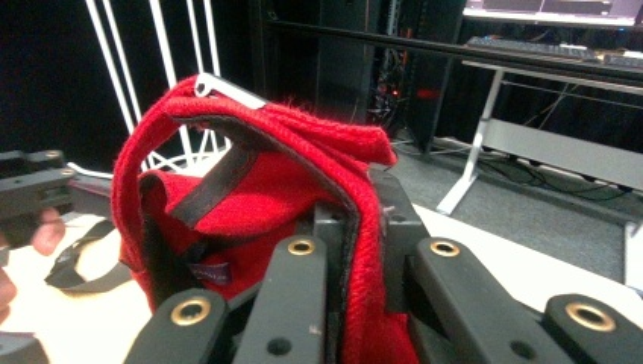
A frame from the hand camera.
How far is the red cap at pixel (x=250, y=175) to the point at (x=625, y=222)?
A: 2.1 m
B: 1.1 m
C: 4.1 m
A
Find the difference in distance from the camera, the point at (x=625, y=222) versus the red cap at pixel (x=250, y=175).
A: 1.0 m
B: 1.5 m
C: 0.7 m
B
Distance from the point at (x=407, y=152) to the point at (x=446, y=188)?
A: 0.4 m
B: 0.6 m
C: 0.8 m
A
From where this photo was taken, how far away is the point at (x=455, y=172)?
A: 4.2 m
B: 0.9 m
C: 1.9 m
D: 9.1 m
C
